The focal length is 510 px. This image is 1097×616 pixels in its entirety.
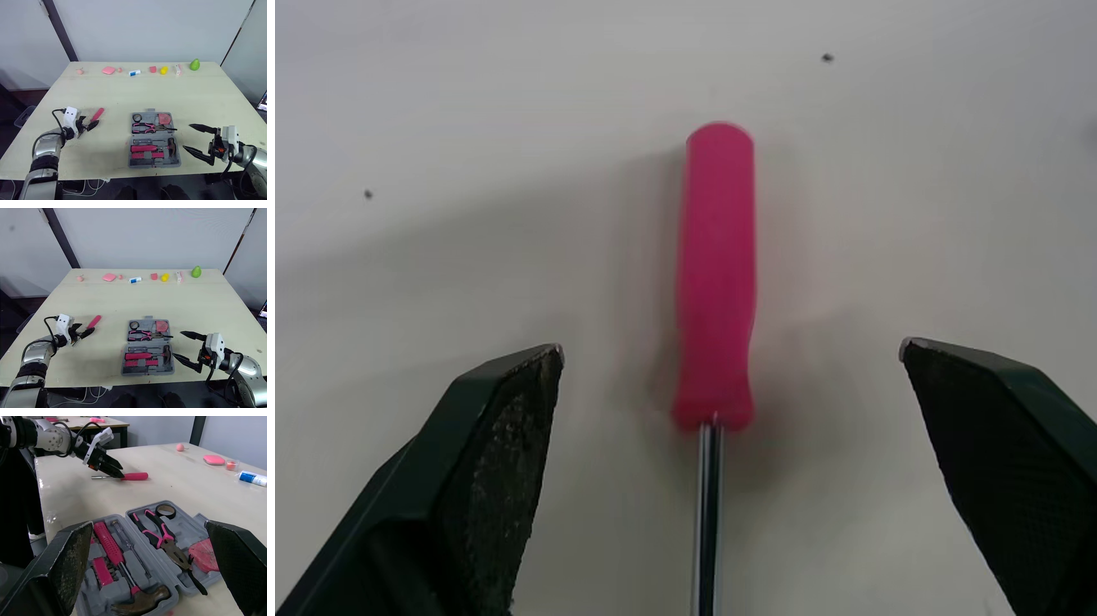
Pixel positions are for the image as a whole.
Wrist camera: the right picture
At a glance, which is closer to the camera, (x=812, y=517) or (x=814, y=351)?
(x=812, y=517)

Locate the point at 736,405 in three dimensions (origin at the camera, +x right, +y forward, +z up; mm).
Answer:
(10, 107, -20)

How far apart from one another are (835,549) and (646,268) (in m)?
0.080

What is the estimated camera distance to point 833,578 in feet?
0.318

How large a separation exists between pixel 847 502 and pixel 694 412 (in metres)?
0.037

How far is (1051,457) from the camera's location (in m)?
0.062

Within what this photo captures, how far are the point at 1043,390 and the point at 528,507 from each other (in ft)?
0.255

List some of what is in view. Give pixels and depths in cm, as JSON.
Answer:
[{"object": "pink-handled metal screwdriver", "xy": [716, 270], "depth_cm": 12.1}]

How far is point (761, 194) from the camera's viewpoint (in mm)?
152

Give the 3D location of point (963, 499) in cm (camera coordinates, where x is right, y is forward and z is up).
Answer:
(4.4, 8.1, -3.0)

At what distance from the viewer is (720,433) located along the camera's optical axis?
10.8 centimetres

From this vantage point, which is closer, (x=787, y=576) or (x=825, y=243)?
(x=787, y=576)

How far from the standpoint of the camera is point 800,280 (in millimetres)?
136

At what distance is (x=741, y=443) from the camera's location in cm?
11.3

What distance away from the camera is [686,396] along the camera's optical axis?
0.109 meters

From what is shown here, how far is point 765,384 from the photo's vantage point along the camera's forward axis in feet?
0.396

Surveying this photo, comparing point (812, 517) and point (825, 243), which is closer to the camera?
point (812, 517)

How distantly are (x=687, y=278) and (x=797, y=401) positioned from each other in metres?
0.039
